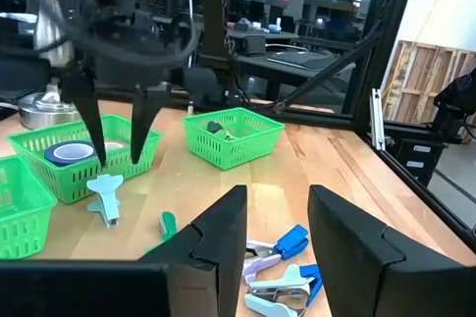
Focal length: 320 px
**For the next grasp on the green tray at pixel 66,179, shift left or shift right? Reply in plain English.**
Aligning the TCP with the green tray at pixel 66,179 requires a shift to the left.

**For the next grasp on the blue tape roll, shift left or shift right? Reply in plain English.**
Aligning the TCP with the blue tape roll requires a shift to the left.

**For the next grasp on the claw-shaped stapler remover at pixel 108,183, shift left or shift right? Reply in plain English.**
Aligning the TCP with the claw-shaped stapler remover at pixel 108,183 requires a shift to the left.

**Distance from the jaw tips to the blue tape roll along the approach axis? Reply in plain English.**
In the gripper's forward direction, the gap from the tips to the blue tape roll measures 10.7 inches.

